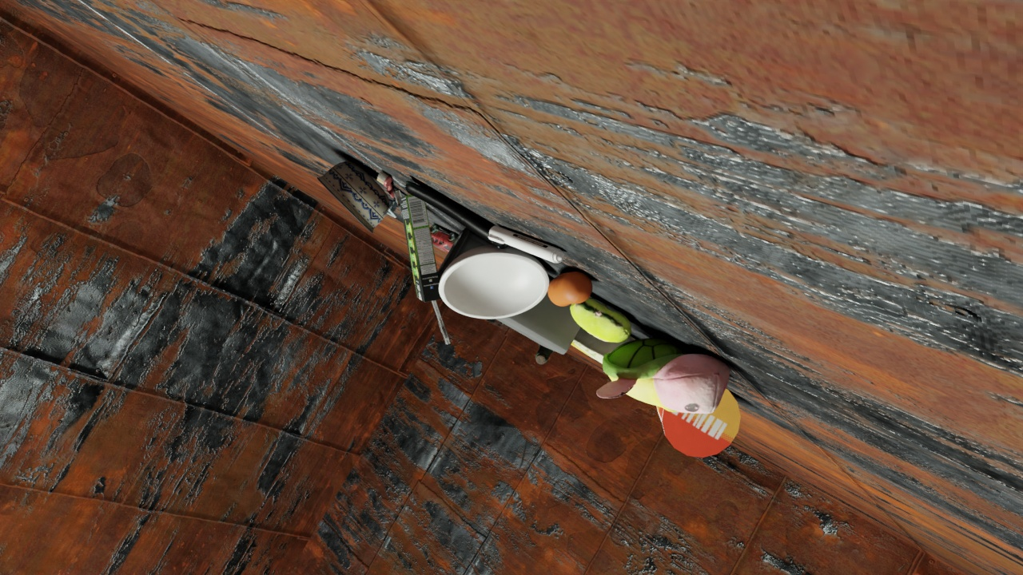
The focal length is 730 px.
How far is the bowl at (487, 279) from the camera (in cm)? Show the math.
Opposite edges: (439, 279), (547, 289)
Physical span across the line of sight ≈ 14.8 cm
Apparent span = √((547 − 439)² + (289 − 279)²) = 108 px
Distance from the camera = focal length × physical span ÷ apparent span = 730 × 14.8 ÷ 108 = 100.0 cm
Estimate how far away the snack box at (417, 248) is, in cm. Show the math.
Opposite edges: (412, 195), (431, 301)
Physical span across the line of sight ≈ 15.1 cm
Apparent span = √((431 − 412)² + (301 − 195)²) = 108 px
Distance from the camera = focal length × physical span ÷ apparent span = 730 × 15.1 ÷ 108 = 102.1 cm
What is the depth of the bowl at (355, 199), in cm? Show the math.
Opposite edges: (331, 167), (383, 218)
Physical span across the line of sight ≈ 11.1 cm
Apparent span = √((383 − 331)² + (218 − 167)²) = 73 px
Distance from the camera = focal length × physical span ÷ apparent span = 730 × 11.1 ÷ 73 = 111.0 cm
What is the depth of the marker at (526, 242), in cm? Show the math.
Opposite edges: (488, 231), (563, 258)
Physical span across the line of sight ≈ 9.1 cm
Apparent span = √((563 − 488)² + (258 − 231)²) = 80 px
Distance from the camera = focal length × physical span ÷ apparent span = 730 × 9.1 ÷ 80 = 83.0 cm
